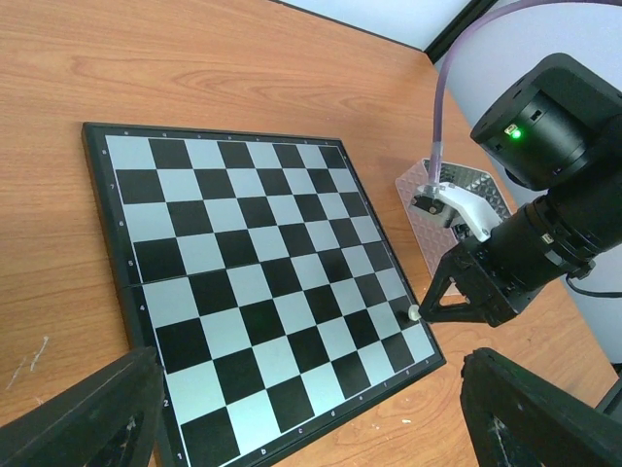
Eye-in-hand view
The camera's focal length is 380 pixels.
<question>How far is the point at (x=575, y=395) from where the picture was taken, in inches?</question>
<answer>~20.3 inches</answer>
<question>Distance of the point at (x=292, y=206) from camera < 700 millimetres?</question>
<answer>yes</answer>
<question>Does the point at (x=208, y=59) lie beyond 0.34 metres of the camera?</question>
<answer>yes</answer>
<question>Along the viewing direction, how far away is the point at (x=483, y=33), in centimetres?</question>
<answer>~80.4 centimetres</answer>
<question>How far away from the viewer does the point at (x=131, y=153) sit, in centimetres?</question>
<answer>~30.6 centimetres</answer>
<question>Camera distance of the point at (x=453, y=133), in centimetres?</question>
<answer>~70.0 centimetres</answer>
